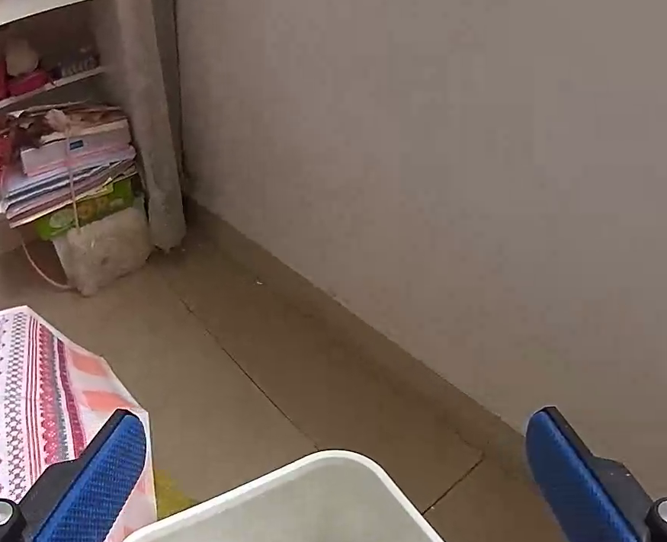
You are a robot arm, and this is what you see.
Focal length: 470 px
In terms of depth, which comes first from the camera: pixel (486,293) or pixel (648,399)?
Pixel (648,399).
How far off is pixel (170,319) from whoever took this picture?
89.8 centimetres.
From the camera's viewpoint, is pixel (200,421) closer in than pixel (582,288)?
No.
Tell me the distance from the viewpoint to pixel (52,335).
54.8 centimetres.
